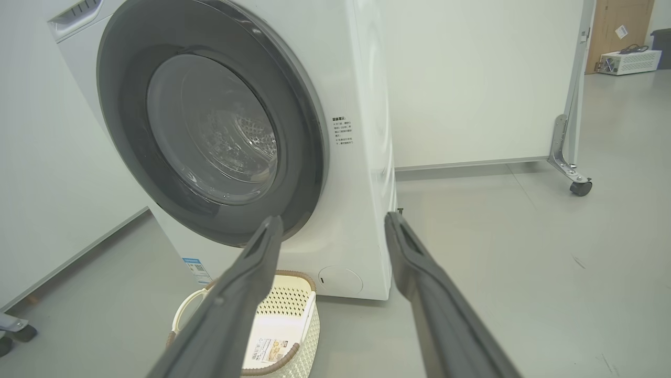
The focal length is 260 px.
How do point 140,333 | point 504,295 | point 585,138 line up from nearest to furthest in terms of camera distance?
point 504,295, point 140,333, point 585,138

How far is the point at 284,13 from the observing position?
34.7 cm

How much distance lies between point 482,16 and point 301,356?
1023mm

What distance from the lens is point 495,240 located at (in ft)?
2.432

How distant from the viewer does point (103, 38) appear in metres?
0.413

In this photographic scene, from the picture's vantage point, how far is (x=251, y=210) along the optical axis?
0.536 m

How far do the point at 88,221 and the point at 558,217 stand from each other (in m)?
1.766

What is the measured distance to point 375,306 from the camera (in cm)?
63.0

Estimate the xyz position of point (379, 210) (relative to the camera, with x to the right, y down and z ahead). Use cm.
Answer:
(9.0, 4.5, 51.5)

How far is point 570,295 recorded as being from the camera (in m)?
0.549

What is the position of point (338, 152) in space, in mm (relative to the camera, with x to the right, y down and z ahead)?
(7, -62, 443)

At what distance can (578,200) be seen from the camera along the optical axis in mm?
810

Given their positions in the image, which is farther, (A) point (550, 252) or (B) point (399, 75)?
(B) point (399, 75)

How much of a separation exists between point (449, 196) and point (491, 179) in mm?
209

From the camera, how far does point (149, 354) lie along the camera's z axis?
2.078ft

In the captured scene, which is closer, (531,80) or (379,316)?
(379,316)

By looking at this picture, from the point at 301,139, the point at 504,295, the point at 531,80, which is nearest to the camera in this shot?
the point at 301,139

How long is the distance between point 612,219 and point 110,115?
1296 mm

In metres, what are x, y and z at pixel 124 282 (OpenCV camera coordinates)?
(-0.771, 0.344, 0.916)

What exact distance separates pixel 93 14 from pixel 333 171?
512 millimetres

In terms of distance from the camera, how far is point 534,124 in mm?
911

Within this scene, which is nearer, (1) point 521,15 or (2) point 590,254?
(2) point 590,254

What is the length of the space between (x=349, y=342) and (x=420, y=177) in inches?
31.29
